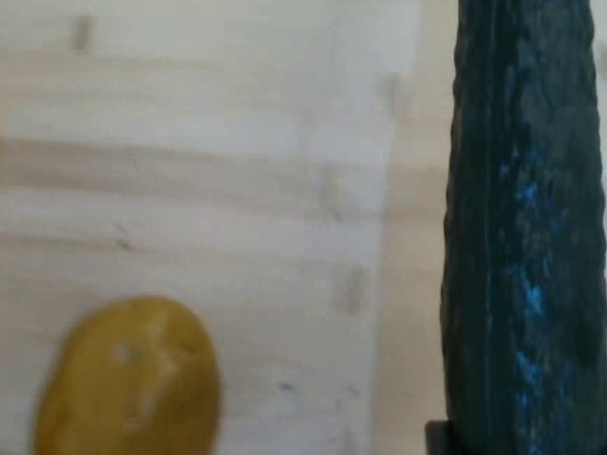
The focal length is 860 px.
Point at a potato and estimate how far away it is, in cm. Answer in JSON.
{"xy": [126, 417], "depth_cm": 29.5}
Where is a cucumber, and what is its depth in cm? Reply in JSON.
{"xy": [528, 292], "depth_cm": 15.8}
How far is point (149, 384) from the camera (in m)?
0.300
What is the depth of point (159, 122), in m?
0.395
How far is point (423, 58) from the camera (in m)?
0.398
